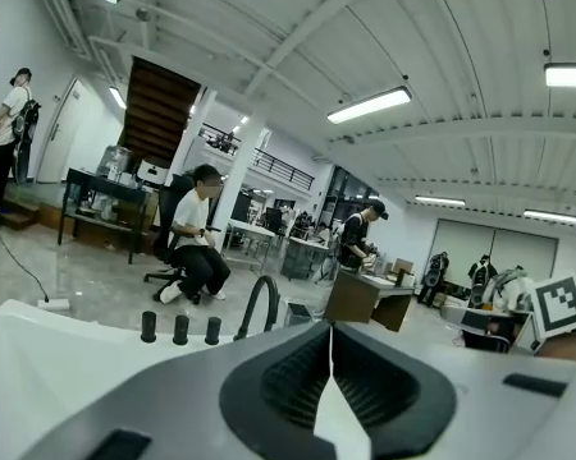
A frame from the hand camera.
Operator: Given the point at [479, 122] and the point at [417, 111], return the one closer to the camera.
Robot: The point at [479, 122] is nearer.
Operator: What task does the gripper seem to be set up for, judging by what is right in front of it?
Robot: Working at a sink or basin
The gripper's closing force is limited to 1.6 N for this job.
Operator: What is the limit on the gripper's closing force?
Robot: The gripper's closing force is limited to 1.6 N.
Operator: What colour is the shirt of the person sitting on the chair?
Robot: The seated person's shirt is white.
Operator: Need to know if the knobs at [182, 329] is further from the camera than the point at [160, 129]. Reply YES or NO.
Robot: NO
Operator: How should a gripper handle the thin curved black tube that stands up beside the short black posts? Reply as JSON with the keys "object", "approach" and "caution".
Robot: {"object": "curved black tube", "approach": "move in slowly from the side and close the jaws gently around it", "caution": "avoid pulling hard or bumping the short black posts next to it"}
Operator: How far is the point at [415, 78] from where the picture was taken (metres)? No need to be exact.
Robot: It's roughly 1.5m from the lens.
